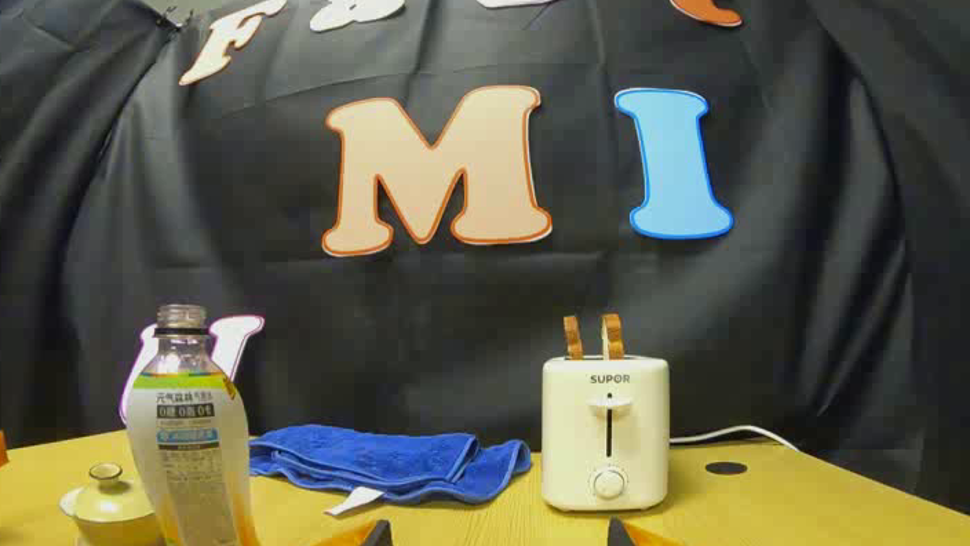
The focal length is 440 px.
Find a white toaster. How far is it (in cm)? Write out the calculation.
Location: (602, 395)
Endpoints: (542, 433), (668, 433)
Span in the image = 668 - 542 = 126 px
Physical span: about 12.5 cm
Distance = focal length * physical span / span in the image = 440 * 12.5 / 126 = 43.7 cm
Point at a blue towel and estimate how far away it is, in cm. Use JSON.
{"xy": [321, 457], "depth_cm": 54.8}
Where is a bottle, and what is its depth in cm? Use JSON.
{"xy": [186, 408], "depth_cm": 17.0}
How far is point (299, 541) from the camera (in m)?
0.34
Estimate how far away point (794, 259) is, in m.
0.63
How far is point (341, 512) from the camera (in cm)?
41.9
